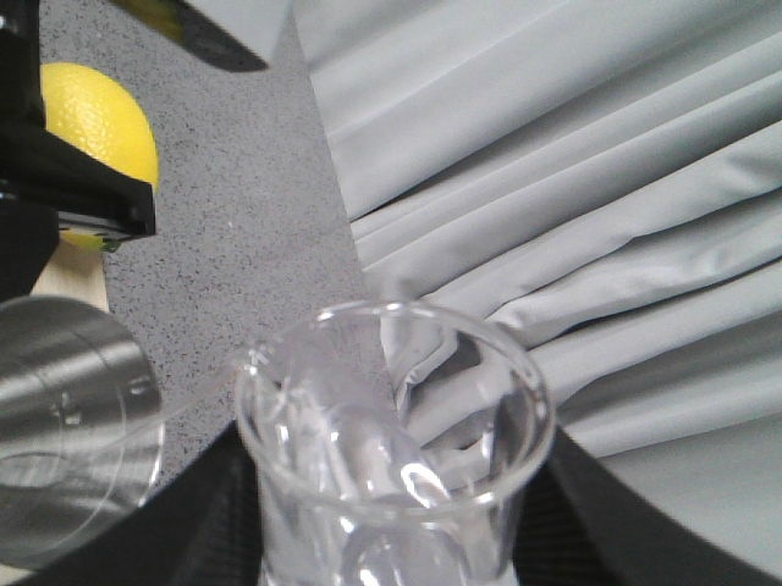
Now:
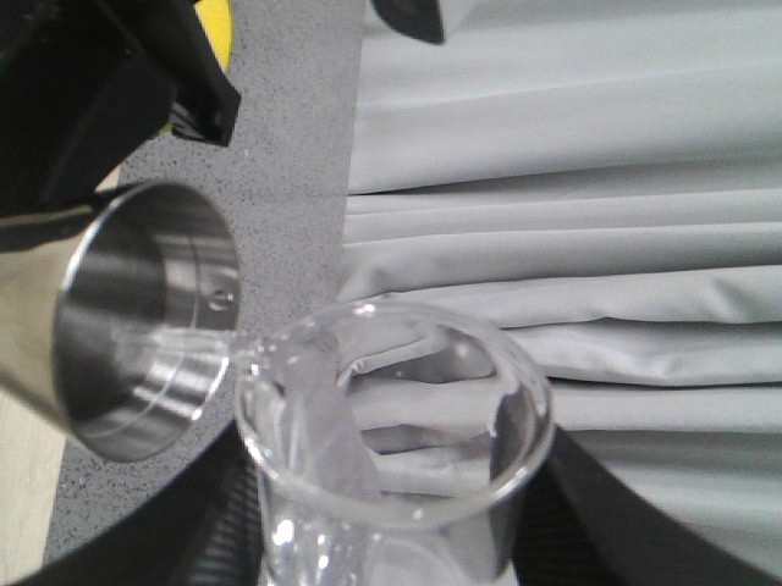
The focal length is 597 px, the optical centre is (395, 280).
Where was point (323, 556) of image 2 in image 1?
moved
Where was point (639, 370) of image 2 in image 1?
[687, 276]
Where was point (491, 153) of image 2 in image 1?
[465, 127]
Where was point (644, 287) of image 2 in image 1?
[661, 193]
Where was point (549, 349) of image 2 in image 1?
[590, 291]
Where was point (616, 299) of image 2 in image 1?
[637, 216]
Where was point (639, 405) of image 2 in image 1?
[702, 311]
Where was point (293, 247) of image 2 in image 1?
[312, 290]
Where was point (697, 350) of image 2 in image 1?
[739, 234]
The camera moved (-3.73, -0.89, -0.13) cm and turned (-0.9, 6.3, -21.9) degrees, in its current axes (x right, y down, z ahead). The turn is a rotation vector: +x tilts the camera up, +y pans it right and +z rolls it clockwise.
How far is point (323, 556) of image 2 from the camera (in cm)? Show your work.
Same point in image 1: it moved, so can't triangulate
Depth ≈ 8.8 cm
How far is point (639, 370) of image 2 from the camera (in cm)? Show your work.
Same point in image 1: (687, 276)
Lens distortion: small
Without the rotation = (687, 276) rotated by (0.9, -6.3, 21.9) degrees = (594, 359)
Disparity in x = 594 - 639 = -45 px
Pixels from centre = 594 - 395 = 199 px
Depth = (focal length · move right - pixels from centre · move ahead) / disparity = (597 · (-3.73) - 199 · (-0.13)) / (-45) = (-2226.81 - (-25.87)) / (-45) = -2200.94 / (-45) = 48.9 cm
